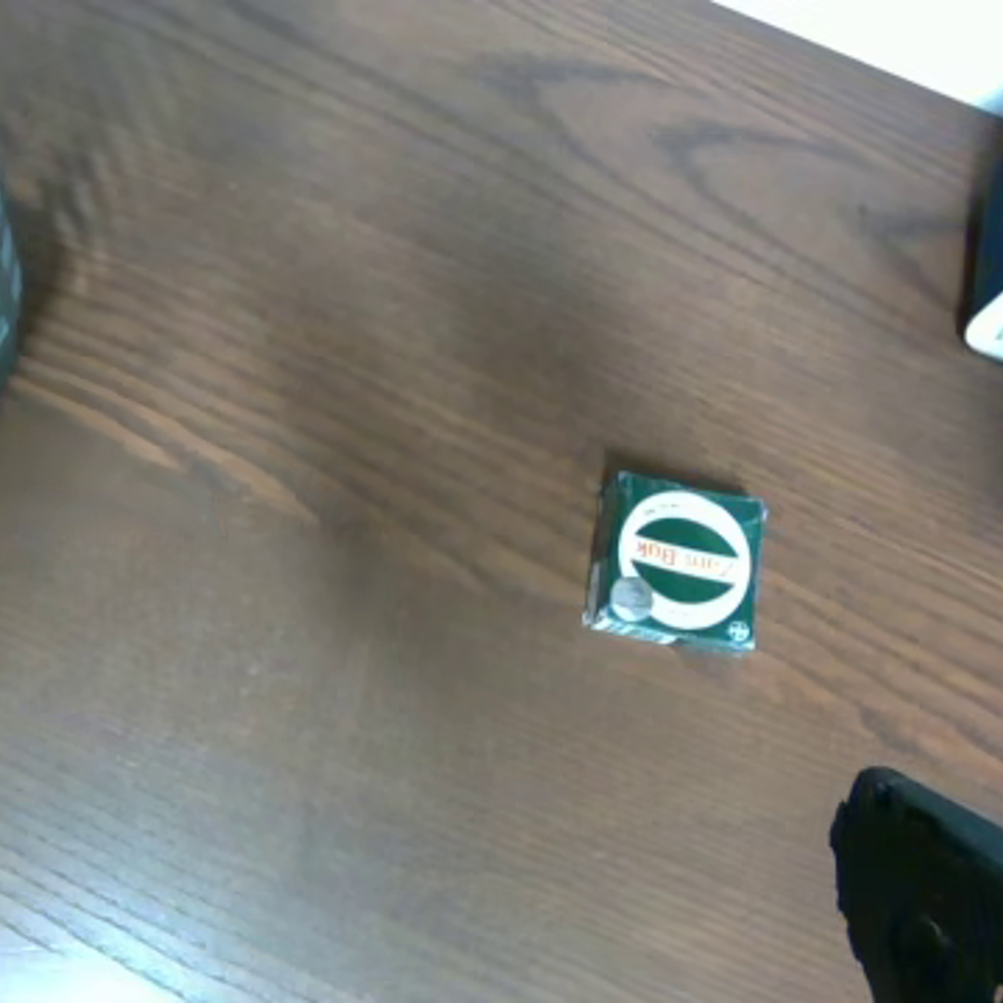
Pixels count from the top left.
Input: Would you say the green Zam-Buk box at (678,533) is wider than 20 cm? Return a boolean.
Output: false
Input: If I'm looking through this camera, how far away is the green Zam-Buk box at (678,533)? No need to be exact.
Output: Roughly 0.37 m from the viewpoint.
